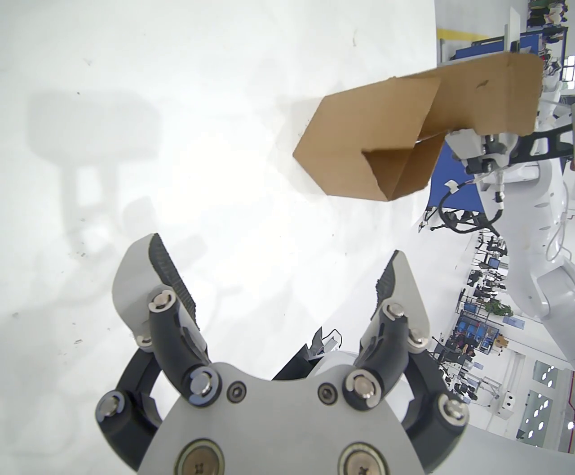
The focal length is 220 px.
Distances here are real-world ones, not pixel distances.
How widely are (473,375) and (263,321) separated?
7854mm

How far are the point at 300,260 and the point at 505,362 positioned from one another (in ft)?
26.93

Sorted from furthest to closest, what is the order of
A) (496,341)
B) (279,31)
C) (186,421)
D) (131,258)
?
1. (496,341)
2. (279,31)
3. (131,258)
4. (186,421)

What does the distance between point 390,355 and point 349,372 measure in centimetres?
1.9

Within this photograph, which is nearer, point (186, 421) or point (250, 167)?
point (186, 421)

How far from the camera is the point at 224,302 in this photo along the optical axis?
0.720 feet

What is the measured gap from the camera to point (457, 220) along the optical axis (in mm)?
2816

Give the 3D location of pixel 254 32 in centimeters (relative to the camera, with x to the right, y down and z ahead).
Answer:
(-2.1, -17.6, 17.0)

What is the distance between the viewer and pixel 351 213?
1.079 feet

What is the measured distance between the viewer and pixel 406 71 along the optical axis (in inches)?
13.09

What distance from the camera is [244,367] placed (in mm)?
262

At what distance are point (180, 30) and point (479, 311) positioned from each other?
27.222 ft

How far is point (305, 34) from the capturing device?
200 millimetres

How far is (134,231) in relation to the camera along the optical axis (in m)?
0.15

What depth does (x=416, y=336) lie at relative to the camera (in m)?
0.08

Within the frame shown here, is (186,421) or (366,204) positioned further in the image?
(366,204)

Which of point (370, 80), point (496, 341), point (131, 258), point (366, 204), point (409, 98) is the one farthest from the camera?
point (496, 341)

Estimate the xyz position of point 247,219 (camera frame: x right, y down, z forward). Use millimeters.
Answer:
(-32, -23, 212)

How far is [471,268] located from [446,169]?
22.511 feet

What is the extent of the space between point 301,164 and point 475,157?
181 mm

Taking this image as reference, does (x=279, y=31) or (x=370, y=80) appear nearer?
(x=279, y=31)

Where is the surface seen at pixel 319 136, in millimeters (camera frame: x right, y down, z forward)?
(39, -106, 212)

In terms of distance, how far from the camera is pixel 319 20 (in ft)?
0.68
